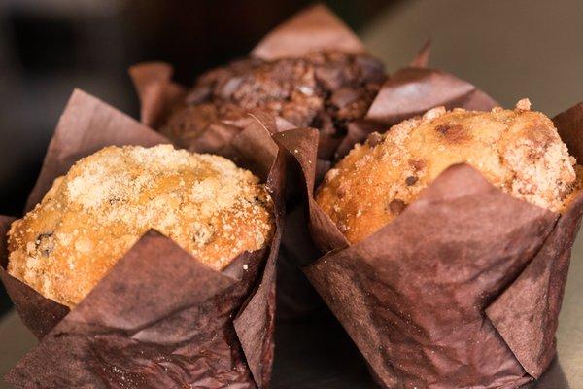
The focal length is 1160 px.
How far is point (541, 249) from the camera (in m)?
0.307
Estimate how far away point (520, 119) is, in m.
0.325
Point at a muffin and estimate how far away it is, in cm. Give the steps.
Position in the image: (134, 209)
Edges: (8, 244), (264, 188)
Size in pixels = sqrt((264 - 8)^2 + (244 - 188)^2) = 262 px
Physical size: about 7.3 cm
Distance = focal length * physical size / size in pixels = 1160 * 7.3 / 262 = 32.3 cm
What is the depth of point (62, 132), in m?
0.371
